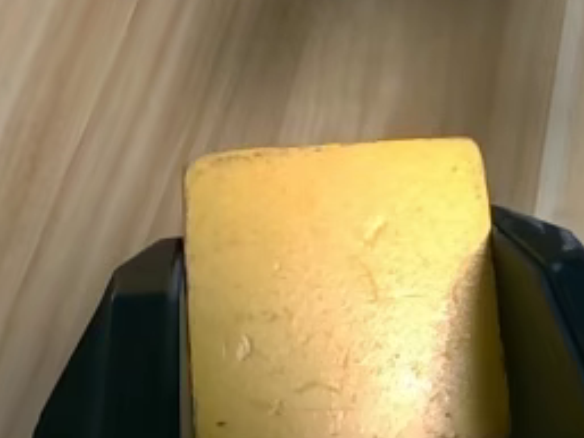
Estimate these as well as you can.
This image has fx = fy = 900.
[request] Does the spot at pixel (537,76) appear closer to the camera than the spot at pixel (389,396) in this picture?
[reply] No
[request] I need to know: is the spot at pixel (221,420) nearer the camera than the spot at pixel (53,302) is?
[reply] Yes
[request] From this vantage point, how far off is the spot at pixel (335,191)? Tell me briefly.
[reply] The spot at pixel (335,191) sits 12.0 cm from the camera.
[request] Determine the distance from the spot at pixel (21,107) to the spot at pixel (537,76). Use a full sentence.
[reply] The spot at pixel (21,107) and the spot at pixel (537,76) are 16.4 cm apart.
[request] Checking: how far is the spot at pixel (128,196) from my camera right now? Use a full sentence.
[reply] The spot at pixel (128,196) has a depth from the camera of 26.3 cm.
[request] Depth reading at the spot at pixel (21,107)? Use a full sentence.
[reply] The camera is separated from the spot at pixel (21,107) by 27.0 cm.
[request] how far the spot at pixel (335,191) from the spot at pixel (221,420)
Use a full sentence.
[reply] The Euclidean distance from the spot at pixel (335,191) to the spot at pixel (221,420) measures 3.3 cm.
